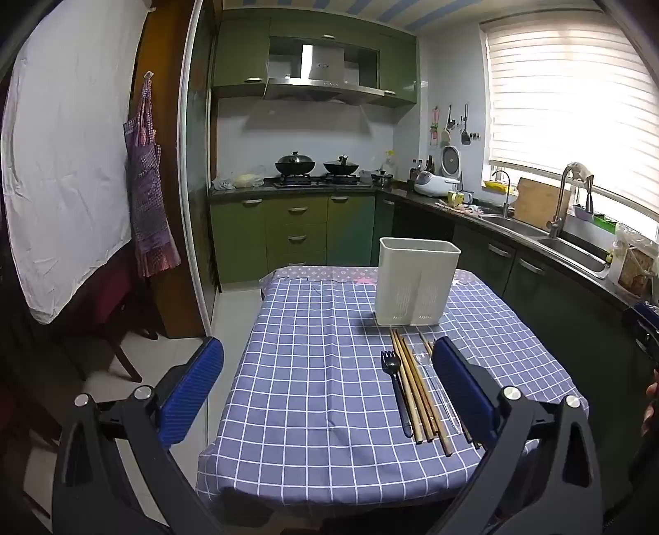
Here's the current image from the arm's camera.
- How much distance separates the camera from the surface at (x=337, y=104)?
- About 2.04m
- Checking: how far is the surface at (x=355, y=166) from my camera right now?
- About 2.01m
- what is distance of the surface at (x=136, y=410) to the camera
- About 0.05m
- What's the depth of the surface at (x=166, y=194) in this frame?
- About 1.03m
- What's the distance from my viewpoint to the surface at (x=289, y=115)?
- About 1.97m
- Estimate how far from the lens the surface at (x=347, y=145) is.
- About 2.24m
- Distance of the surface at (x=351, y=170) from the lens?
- About 2.05m
